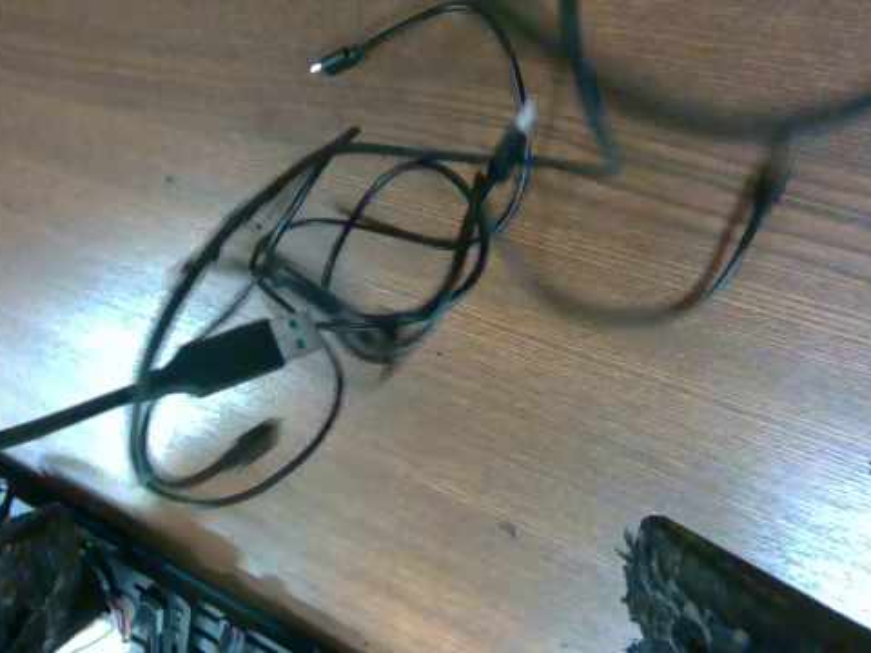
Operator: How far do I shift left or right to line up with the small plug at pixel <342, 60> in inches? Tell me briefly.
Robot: Just about 0.4 inches left.
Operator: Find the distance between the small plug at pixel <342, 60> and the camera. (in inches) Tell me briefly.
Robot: Maybe 11.7 inches.
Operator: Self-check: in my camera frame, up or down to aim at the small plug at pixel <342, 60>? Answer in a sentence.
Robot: That's a move up.
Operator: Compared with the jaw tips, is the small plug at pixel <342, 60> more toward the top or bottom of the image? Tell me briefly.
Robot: The small plug at pixel <342, 60> is closer to the top edge than the jaw tips.
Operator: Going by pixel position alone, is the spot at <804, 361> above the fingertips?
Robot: Yes.
